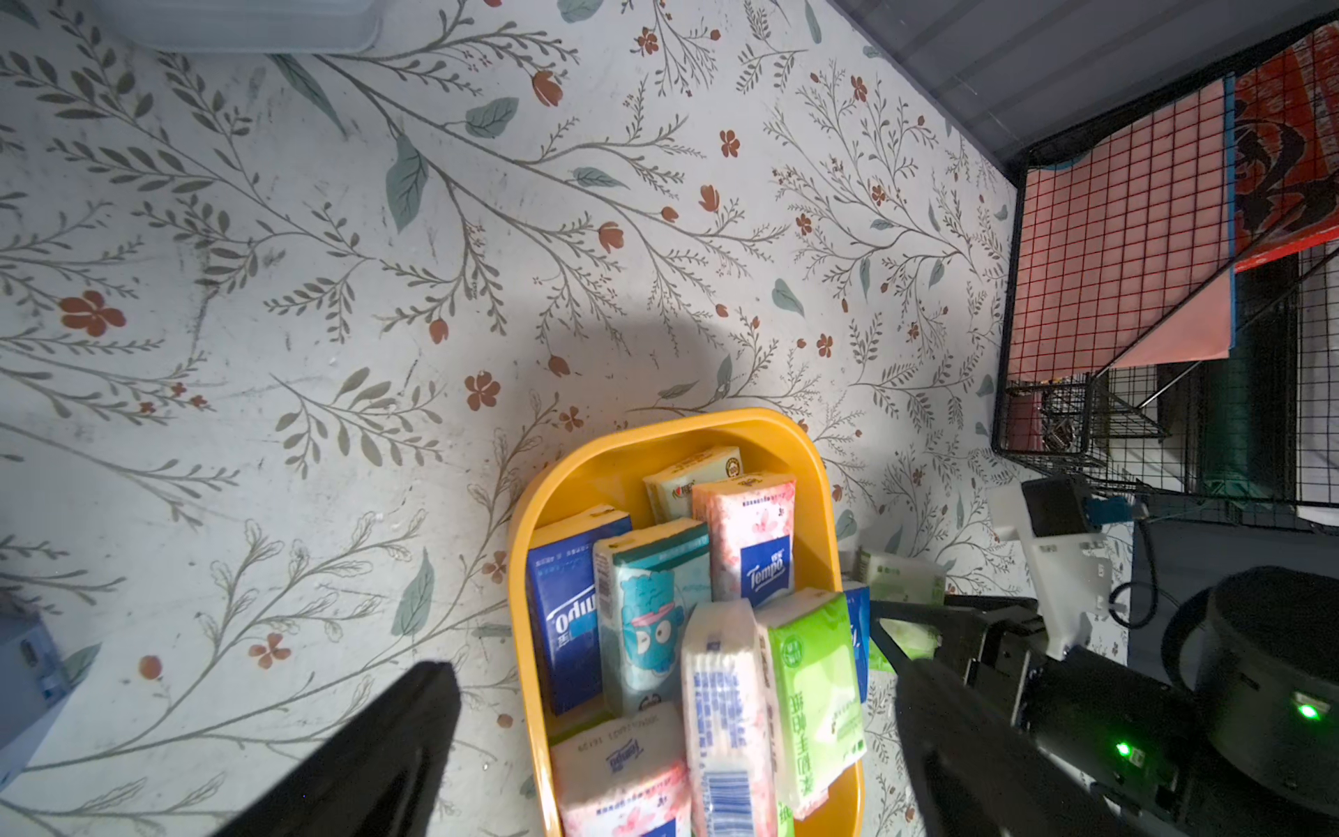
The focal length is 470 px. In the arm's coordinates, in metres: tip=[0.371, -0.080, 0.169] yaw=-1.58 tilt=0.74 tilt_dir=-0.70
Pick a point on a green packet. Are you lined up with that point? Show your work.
Green packet: pixel (816, 716)
Where the gripper would land if lowered straight down: (530, 569)
Offset right in the picture ≈ 0.111 m
Offset up in the picture ≈ -0.061 m
Picture right, in the arm's axes = (cos(yaw), sin(yaw)) = (cos(-1.58), sin(-1.58)) = (-0.009, -1.000)
Picture up, in the arm's axes = (-sin(yaw), cos(yaw)) = (1.000, -0.009)
Move = offset right * picture right + offset up * picture up = 0.111 * (-0.009, -1.000) + (-0.061) * (1.000, -0.009) = (-0.062, -0.110) m
Goal = tip + move = (0.371, -0.080) + (-0.062, -0.110) = (0.309, -0.190) m
Distance to move = sqrt((-0.062)^2 + (-0.110)^2) = 0.126 m
Lined up (within 0.02 m)? 0.126 >= 0.02, so no
